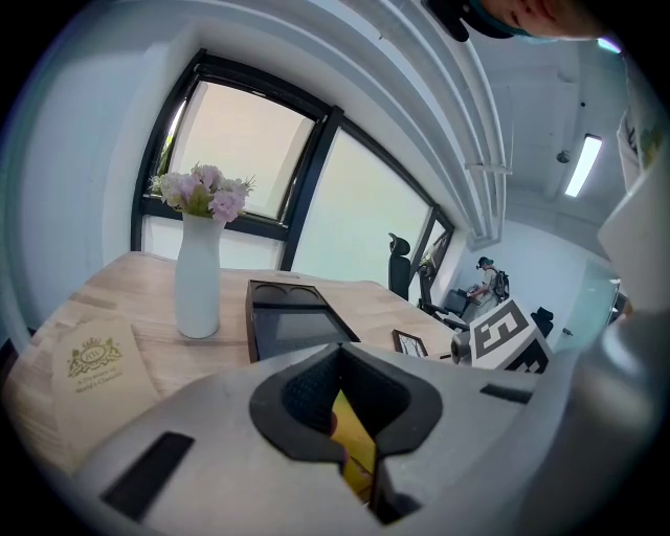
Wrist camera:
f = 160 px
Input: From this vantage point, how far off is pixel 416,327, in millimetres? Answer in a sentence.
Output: From the viewpoint of this photo, pixel 416,327 is 622 millimeters away.
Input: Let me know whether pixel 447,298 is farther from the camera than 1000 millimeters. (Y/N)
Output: Y
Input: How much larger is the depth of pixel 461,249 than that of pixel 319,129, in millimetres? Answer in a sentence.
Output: How much farther pixel 461,249 is than pixel 319,129 from the camera: 1440 millimeters.
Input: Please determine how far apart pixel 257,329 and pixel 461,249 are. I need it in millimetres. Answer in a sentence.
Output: distance from pixel 257,329 to pixel 461,249 is roughly 3021 millimeters
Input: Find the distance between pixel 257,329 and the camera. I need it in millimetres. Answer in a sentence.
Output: Pixel 257,329 is at a depth of 264 millimeters.
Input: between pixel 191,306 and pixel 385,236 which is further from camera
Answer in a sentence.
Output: Between pixel 191,306 and pixel 385,236, the greater distance from the camera belongs to pixel 385,236.
